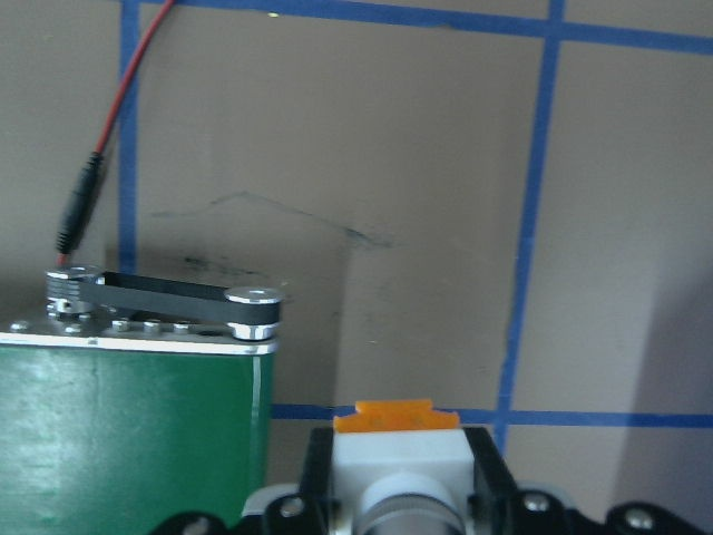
Query: Need depth of the surface at (245, 65) from the camera. Tell me briefly.
Result: From the lens, the surface at (245, 65) is about 0.287 m away.
Query: The surface at (44, 272) from the surface at (245, 65), distance? Tell me briefly.
Result: From the surface at (44, 272) to the surface at (245, 65) it is 0.167 m.
Query: delta depth the surface at (507, 360) vs the surface at (45, 145)? Tell me briefly.
Result: Measured from the camera, the surface at (507, 360) sits behind the surface at (45, 145) by 0.048 m.
Query: How far into the scene is the surface at (44, 272), counting from the camera? Tell me briefly.
Result: Measured from the camera, the surface at (44, 272) is 0.298 m away.
Query: How long would a straight line from the surface at (341, 84) to the surface at (507, 360) be? Tell me briefly.
Result: A string stretched from the surface at (341, 84) to the surface at (507, 360) would measure 0.200 m.
Query: Quick one: depth of the surface at (313, 130)? Tell me briefly.
Result: Relative to the camera, the surface at (313, 130) sits at a depth of 0.297 m.
